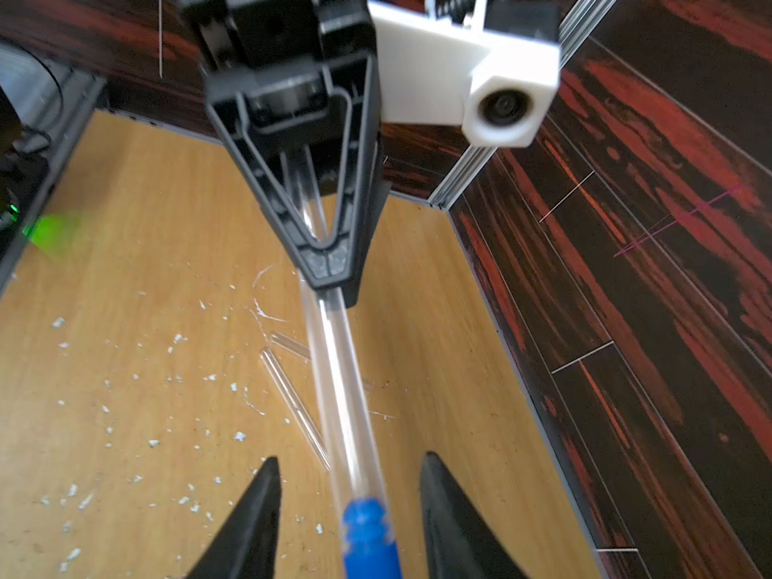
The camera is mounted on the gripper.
**Question:** If the gripper moves 0.8 centimeters in the direction it points, is it still short of the held tube, or not?
**Answer:** Yes

**Question:** fingertips to the fitted stopper, full move in tool frame pls
[cm] A rough figure will do. Leave out the unit. Positive means left and up and forward.
**Answer:** (-1, -1, -1)

**Question:** To point directly at the held tube, which way does the arm need to shift in the wrist camera view, upward or downward?
**Answer:** up

